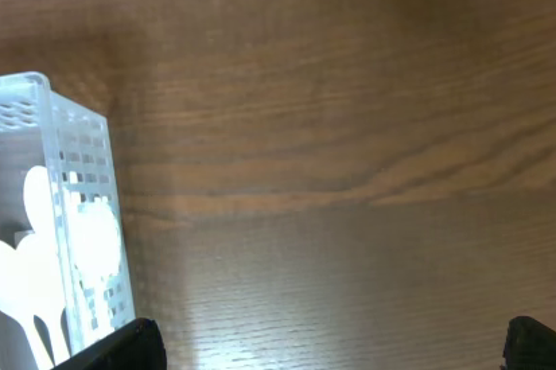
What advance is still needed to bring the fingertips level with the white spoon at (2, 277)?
7.6 inches
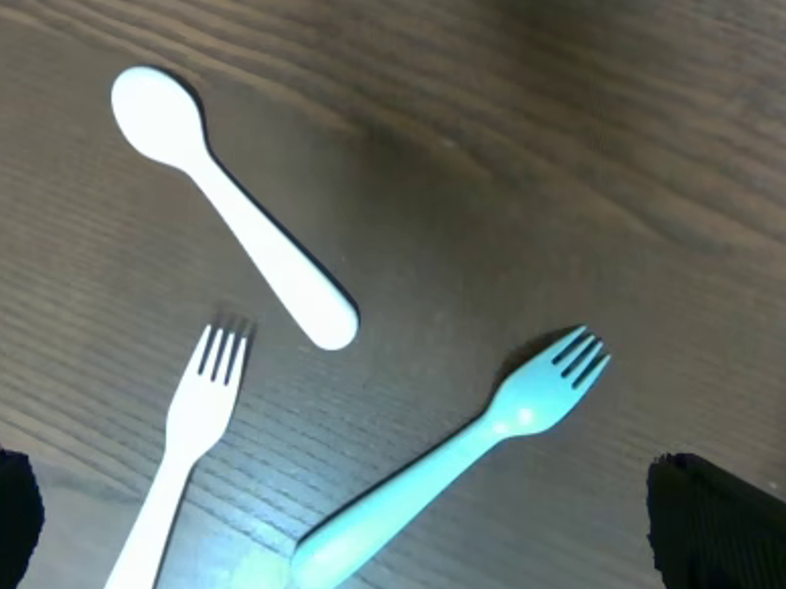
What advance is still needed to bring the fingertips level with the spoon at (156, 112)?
8.8 inches
